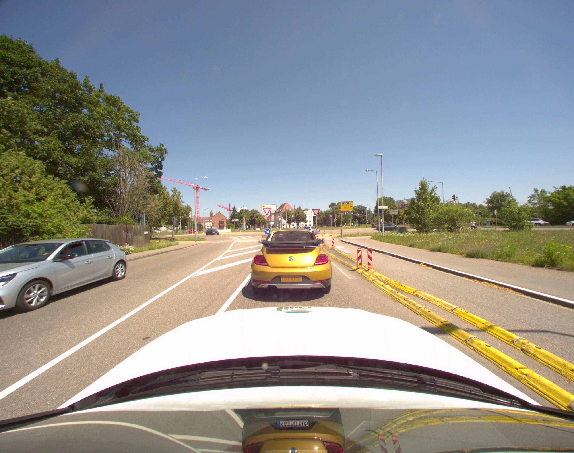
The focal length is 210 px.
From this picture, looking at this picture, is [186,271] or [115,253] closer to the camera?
[115,253]

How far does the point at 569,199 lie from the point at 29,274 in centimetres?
6960

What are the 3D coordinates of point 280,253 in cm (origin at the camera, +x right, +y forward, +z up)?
(-23, 461, -61)

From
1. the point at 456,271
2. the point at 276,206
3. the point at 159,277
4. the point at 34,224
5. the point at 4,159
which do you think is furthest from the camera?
the point at 276,206

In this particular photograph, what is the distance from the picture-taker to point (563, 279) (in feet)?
16.7

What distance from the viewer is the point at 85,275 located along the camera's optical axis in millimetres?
5654

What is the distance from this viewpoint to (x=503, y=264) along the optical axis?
6.97m

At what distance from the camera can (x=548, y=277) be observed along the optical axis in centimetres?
531

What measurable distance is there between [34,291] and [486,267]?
1177 centimetres

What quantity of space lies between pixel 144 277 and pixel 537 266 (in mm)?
12361

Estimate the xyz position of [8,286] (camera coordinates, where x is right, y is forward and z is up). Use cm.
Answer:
(-590, 448, -125)

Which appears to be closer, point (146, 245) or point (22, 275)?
point (22, 275)

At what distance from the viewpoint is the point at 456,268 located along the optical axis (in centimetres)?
691

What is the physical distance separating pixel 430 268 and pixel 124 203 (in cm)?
2125

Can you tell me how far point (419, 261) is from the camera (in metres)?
8.43

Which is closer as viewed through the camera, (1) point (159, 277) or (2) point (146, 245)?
(1) point (159, 277)

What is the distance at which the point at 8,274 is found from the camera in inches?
177

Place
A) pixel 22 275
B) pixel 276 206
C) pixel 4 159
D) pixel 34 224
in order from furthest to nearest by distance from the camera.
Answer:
pixel 276 206, pixel 4 159, pixel 34 224, pixel 22 275

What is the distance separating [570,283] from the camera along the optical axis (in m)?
4.79

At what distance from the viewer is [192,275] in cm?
717

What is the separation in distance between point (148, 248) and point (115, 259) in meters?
11.6

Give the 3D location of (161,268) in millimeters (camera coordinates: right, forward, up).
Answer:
(-5431, 9046, -1792)

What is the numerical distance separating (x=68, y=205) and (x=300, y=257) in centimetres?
1634
